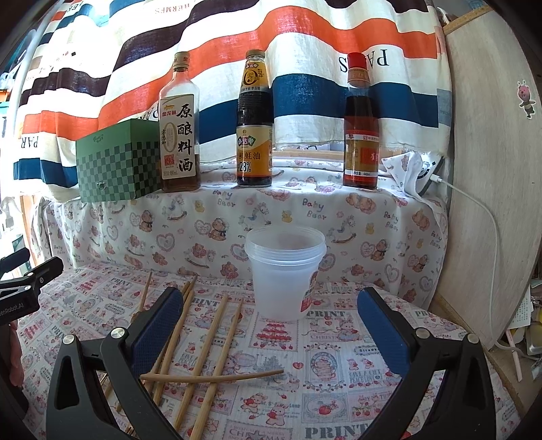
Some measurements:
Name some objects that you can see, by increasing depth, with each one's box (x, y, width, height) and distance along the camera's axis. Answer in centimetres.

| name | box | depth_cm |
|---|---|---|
| wooden chopstick | [140, 369, 144, 14] | 13.0 |
| wooden chopstick | [173, 295, 56, 136] | 13.7 |
| wooden chopstick | [153, 290, 41, 115] | 16.7 |
| translucent plastic bucket | [245, 225, 82, 96] | 21.0 |
| green checkered box | [76, 119, 85, 83] | 25.9 |
| red-capped sauce bottle | [343, 52, 36, 137] | 28.8 |

